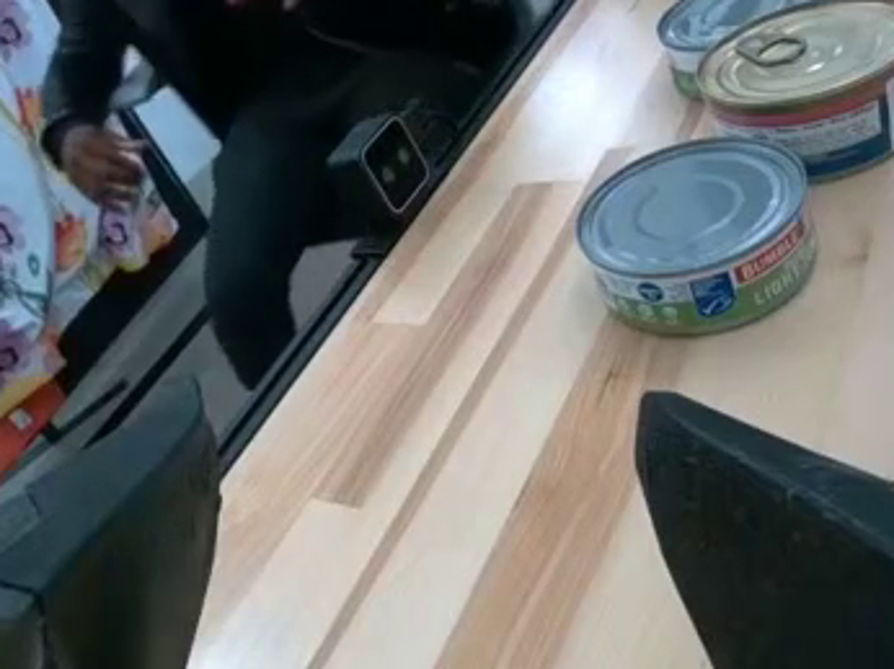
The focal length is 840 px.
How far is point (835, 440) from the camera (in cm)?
23.8
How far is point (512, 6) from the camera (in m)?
0.626
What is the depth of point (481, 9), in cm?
65.9
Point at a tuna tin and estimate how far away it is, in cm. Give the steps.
Location: (693, 226)
Endpoints: (597, 272), (805, 202)
Size in pixels = sqrt((805 - 597)^2 + (272 - 202)^2) = 219 px
Physical size ≈ 7.2 cm
Depth = focal length * physical size / size in pixels = 840 * 7.2 / 219 = 27.6 cm
